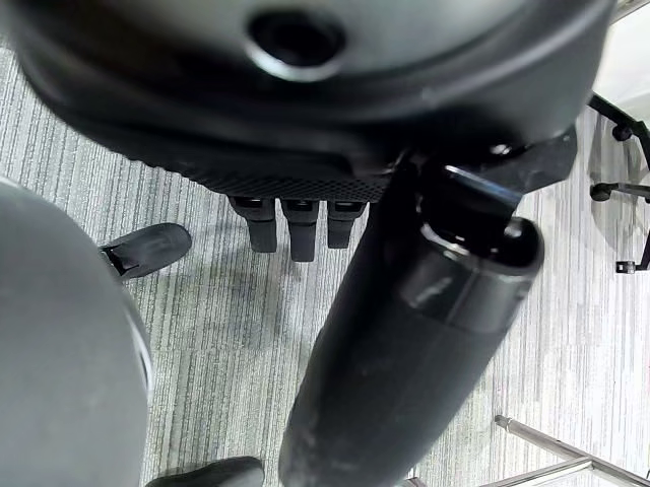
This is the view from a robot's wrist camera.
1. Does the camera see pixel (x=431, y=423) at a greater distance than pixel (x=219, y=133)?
Yes.
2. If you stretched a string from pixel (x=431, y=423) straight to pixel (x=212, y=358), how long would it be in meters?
Roughly 0.585 metres.
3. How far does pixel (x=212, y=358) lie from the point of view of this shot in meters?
Roughly 0.578 metres.
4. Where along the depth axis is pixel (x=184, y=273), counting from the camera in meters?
Roughly 0.561 metres.
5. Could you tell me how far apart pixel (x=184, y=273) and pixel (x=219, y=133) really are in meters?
Roughly 0.571 metres.
